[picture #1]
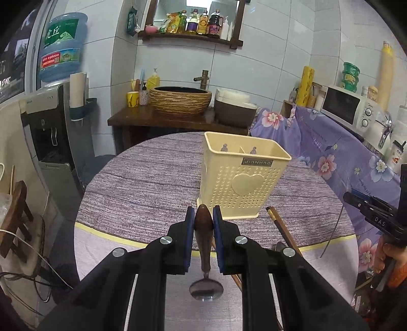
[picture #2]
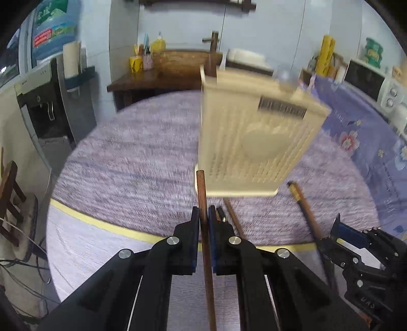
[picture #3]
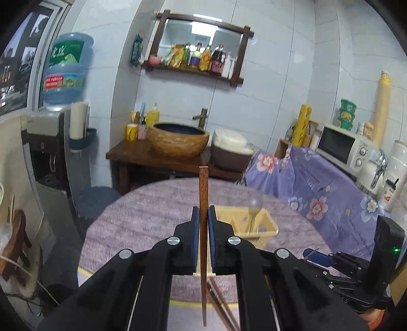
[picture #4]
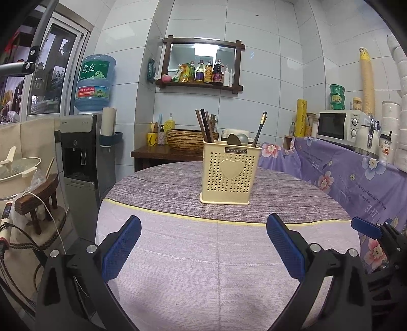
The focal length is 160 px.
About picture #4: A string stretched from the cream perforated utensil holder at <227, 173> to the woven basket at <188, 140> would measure 65.7 centimeters.
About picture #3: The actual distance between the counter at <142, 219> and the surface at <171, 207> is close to 10.9 centimeters.
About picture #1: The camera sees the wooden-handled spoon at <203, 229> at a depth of 11.2 centimeters.
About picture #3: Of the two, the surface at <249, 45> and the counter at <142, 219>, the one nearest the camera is the counter at <142, 219>.
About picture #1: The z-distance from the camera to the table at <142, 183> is 35.7 centimeters.
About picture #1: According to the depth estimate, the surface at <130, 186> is 33.9 centimeters from the camera.
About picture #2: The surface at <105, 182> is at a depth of 21.3 centimeters.
